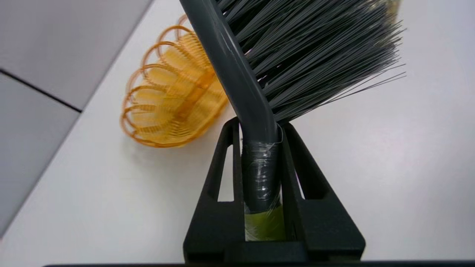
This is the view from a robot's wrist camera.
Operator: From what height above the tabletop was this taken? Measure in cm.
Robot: 26.9
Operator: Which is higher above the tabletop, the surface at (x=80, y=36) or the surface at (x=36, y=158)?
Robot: surface at (x=80, y=36)
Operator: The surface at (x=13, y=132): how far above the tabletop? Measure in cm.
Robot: 5.7
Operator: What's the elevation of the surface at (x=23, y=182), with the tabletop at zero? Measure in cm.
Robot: 1.5
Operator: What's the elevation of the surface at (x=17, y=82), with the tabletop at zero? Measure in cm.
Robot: 8.2
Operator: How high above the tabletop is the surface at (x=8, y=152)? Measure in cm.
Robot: 4.9
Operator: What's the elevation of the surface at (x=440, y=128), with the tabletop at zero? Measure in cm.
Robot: 0.0
